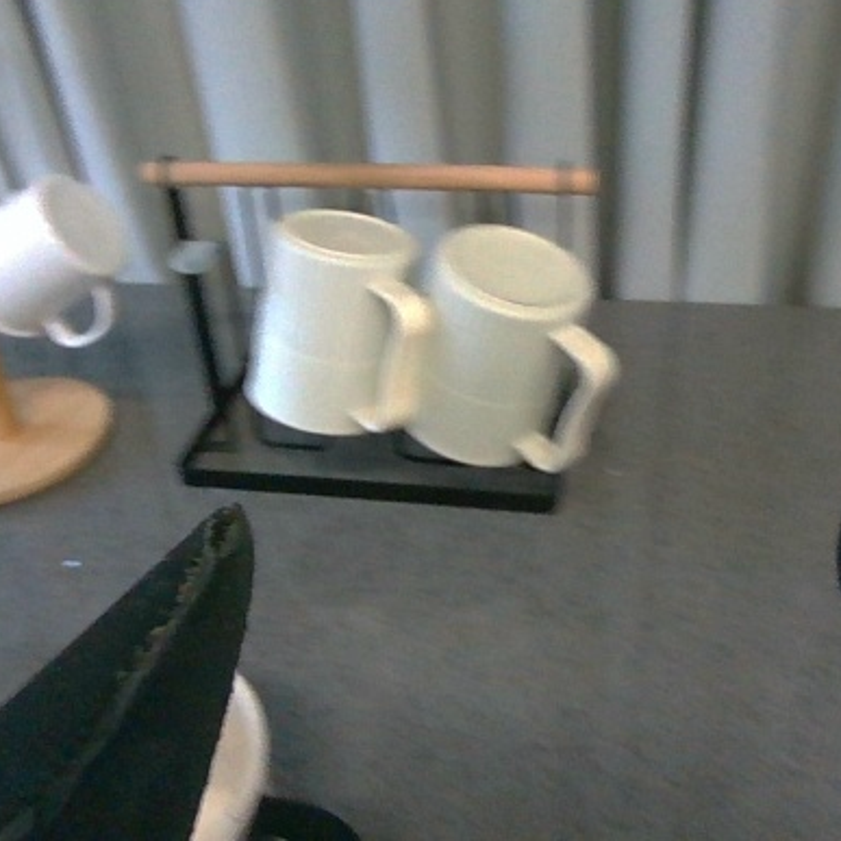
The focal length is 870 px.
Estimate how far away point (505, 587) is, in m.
0.436
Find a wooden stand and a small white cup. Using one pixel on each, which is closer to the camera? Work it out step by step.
Wooden stand: at (7, 440), depth ≈ 55.0 cm
Small white cup: at (342, 331), depth ≈ 42.3 cm
Comparison: 42.3 < 55.0
Closer: small white cup
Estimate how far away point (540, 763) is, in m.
0.352
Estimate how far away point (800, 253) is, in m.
0.666
